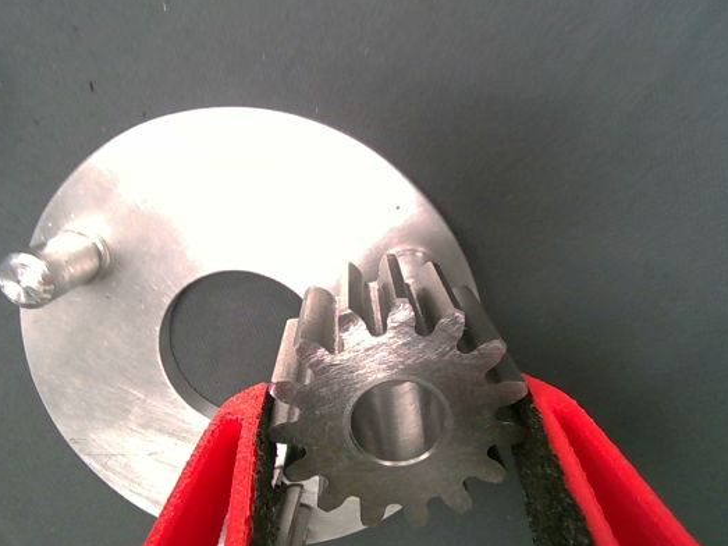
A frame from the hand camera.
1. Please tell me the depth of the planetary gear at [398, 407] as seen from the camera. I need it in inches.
Seen from the camera, the planetary gear at [398, 407] lies at a depth of 3.5 inches.
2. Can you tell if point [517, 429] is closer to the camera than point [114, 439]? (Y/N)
Y
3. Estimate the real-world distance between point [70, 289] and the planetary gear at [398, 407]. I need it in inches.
The actual distance between point [70, 289] and the planetary gear at [398, 407] is close to 3.8 inches.
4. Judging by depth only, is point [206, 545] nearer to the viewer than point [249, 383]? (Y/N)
Y
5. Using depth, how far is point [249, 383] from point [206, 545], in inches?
Point [249, 383] and point [206, 545] are 3.6 inches apart.
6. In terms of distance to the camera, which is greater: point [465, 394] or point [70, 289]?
As for point [465, 394] and point [70, 289], the farther away is point [70, 289].
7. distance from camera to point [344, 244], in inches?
Along the camera's viewing axis, point [344, 244] is 5.7 inches out.
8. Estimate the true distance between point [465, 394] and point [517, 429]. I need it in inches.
Going straight from point [465, 394] to point [517, 429] covers 0.4 inches.
